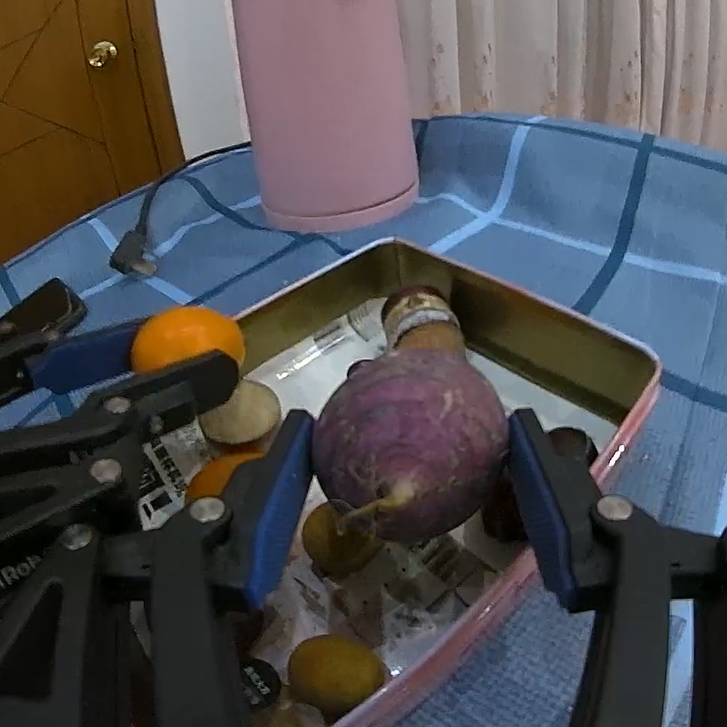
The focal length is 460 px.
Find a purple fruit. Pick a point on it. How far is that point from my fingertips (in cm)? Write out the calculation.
Where the fingertips would meet: pixel (411, 431), depth: about 12.9 cm
Purple fruit: pixel (411, 442), depth: about 9.4 cm
Forward = object depth - fingertip depth = 9.4 - 12.9 = -3.5 cm
Right of the fingertips: about 0.0 cm
Down from the fingertips: about -0.7 cm
Distance = sqrt(forward^2 + right^2 + down^2) = sqrt((-3.5)^2 + 0.0^2 + (-0.7)^2) = 3.6 cm
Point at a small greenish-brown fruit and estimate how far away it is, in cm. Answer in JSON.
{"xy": [335, 674], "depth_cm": 9.1}
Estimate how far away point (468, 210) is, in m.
0.358
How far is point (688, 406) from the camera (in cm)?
18.3
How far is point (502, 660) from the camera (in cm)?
11.0
